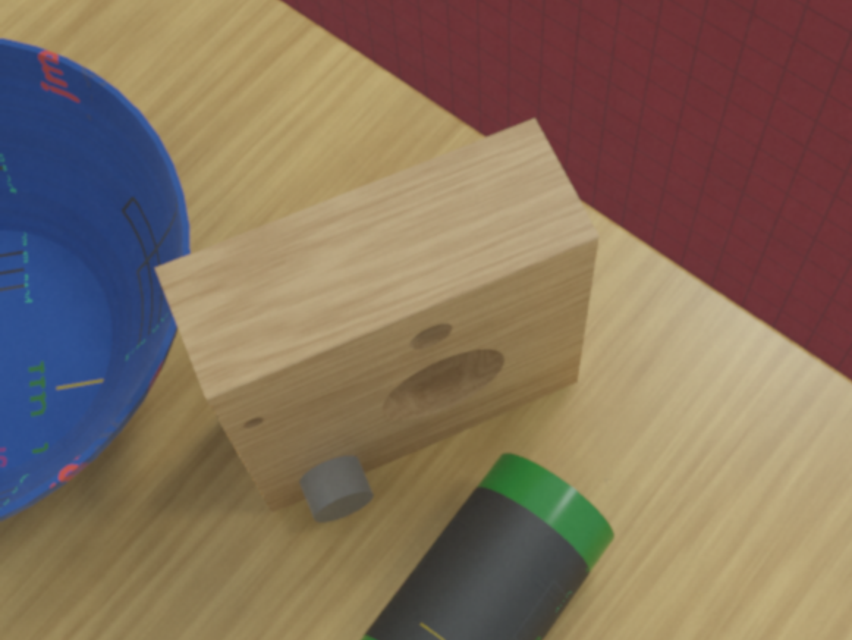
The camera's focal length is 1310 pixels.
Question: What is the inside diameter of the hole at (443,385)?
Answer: 4.5cm

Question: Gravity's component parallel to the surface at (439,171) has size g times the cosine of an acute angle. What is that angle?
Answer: 90 degrees

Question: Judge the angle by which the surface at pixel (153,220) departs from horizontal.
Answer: 59 degrees

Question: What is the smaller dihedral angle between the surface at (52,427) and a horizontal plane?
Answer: 0 degrees

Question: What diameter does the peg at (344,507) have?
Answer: 2.2cm

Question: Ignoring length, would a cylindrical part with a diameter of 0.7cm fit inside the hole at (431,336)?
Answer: Yes

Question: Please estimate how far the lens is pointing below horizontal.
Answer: 66 degrees

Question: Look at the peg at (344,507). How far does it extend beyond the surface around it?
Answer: 1.4cm

